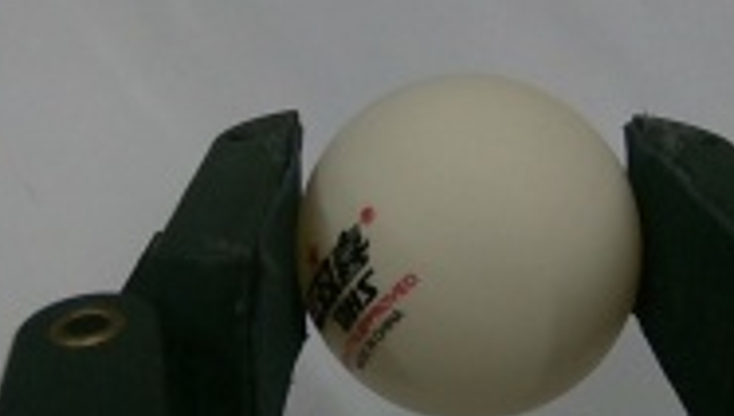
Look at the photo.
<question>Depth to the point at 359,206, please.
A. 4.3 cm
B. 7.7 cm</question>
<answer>B. 7.7 cm</answer>
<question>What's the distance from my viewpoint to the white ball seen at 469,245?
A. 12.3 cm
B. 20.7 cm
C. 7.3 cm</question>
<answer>C. 7.3 cm</answer>
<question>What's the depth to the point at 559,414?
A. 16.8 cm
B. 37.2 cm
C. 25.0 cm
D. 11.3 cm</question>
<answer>A. 16.8 cm</answer>
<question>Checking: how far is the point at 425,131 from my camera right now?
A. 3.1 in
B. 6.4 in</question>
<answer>A. 3.1 in</answer>
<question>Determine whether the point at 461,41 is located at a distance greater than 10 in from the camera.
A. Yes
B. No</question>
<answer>B. No</answer>
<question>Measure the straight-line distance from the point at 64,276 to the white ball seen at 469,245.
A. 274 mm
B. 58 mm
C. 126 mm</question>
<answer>C. 126 mm</answer>
